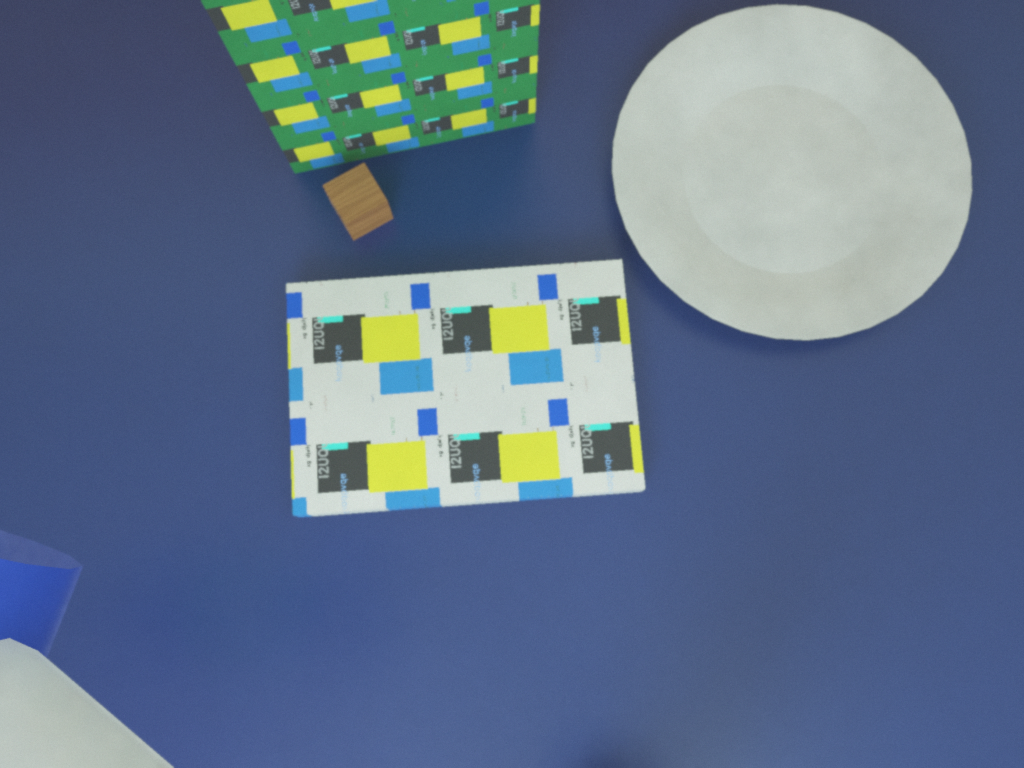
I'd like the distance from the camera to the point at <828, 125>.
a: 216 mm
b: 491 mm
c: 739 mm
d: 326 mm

c

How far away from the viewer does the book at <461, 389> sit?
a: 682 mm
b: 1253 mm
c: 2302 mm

a

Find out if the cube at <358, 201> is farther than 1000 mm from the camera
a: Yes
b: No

b

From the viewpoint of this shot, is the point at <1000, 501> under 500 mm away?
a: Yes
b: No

b

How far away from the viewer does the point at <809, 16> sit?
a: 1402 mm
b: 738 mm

b

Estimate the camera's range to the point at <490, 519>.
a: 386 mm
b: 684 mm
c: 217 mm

b

